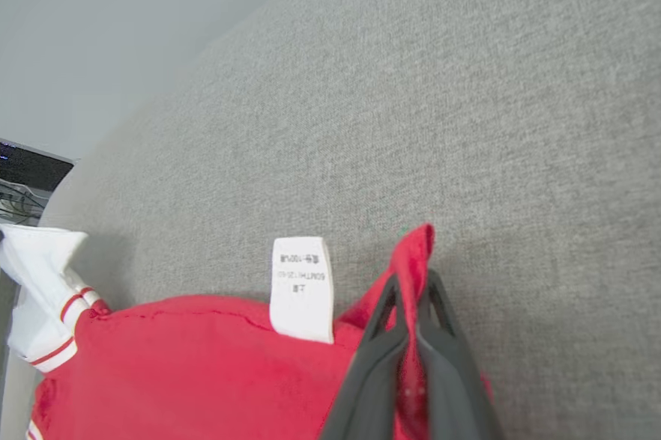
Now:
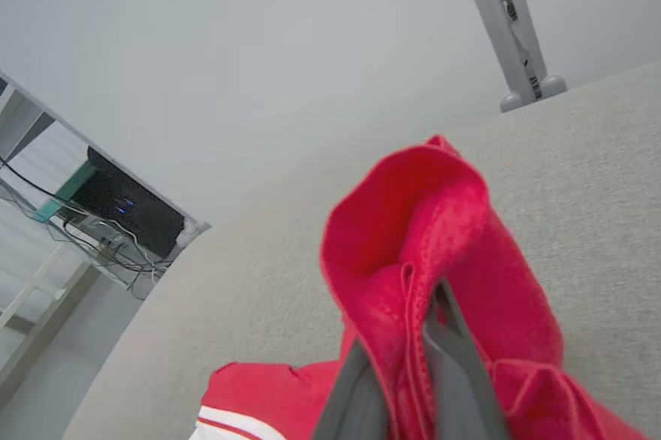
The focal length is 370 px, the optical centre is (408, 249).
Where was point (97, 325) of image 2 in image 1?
hidden
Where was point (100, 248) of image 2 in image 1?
[5, 206]
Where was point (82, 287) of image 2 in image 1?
hidden
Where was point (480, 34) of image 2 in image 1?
out of view
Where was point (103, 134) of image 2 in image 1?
out of view
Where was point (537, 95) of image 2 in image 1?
out of view
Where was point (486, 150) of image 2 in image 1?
[296, 36]
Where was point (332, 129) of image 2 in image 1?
[161, 7]
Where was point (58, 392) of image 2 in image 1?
hidden
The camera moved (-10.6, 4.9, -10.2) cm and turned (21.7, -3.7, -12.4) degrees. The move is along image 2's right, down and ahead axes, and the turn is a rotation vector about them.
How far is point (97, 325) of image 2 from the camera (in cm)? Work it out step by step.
Same point in image 1: hidden, so can't triangulate
Depth ≈ 197.2 cm
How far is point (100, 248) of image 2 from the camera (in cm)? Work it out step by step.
Same point in image 1: (5, 206)
Lens distortion: too large to triangulate
Depth ≈ 152.6 cm
